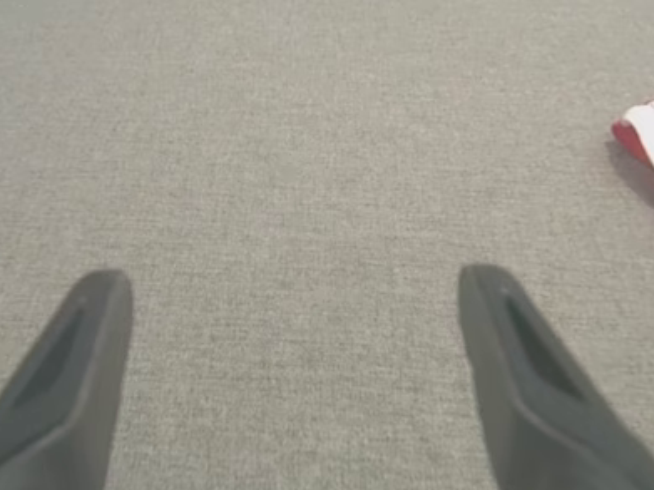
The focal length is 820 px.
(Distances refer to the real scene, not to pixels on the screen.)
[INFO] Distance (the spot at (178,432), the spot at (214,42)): 20.2 cm
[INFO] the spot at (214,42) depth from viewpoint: 36.3 cm
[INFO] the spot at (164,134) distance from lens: 30.3 cm
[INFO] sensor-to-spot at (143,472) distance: 20.8 cm
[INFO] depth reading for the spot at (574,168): 30.1 cm
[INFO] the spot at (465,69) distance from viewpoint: 35.4 cm
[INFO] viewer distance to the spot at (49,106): 31.7 cm
